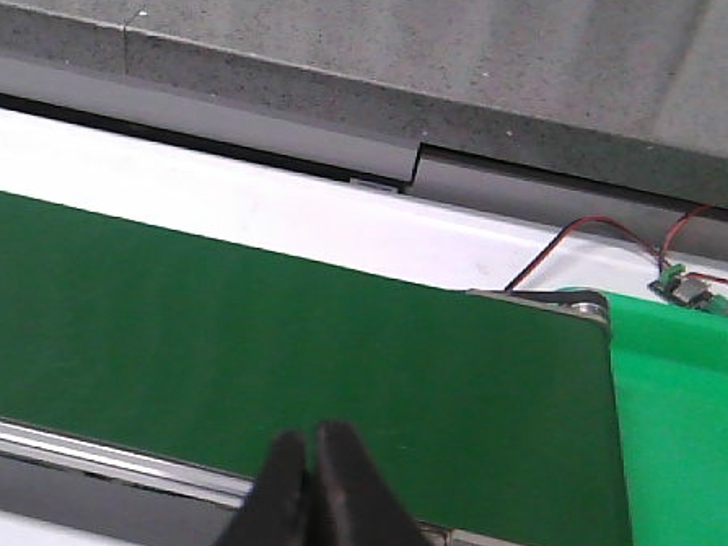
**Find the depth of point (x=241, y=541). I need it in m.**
Point (x=241, y=541) sits about 0.081 m away.

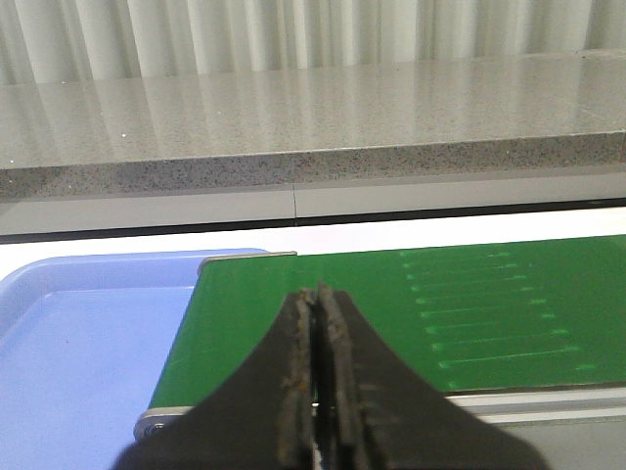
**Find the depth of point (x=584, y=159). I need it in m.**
Point (x=584, y=159) sits about 0.550 m away.

